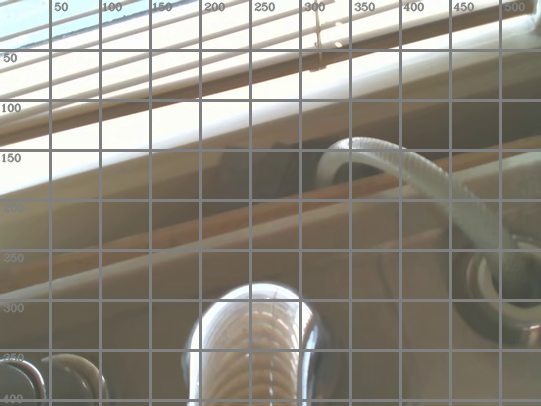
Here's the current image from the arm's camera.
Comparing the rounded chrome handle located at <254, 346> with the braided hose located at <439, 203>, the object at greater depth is the braided hose.
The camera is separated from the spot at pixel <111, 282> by 9 inches.
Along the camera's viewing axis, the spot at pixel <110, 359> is 9 inches out.
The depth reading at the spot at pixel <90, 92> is 12 inches.
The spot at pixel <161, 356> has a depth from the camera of 9 inches.
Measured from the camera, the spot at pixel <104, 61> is 12 inches away.
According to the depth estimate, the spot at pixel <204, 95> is 13 inches from the camera.
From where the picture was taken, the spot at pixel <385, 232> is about 9 inches away.
